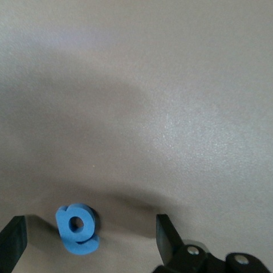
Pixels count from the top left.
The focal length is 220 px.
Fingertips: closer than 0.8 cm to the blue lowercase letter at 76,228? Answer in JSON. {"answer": false}
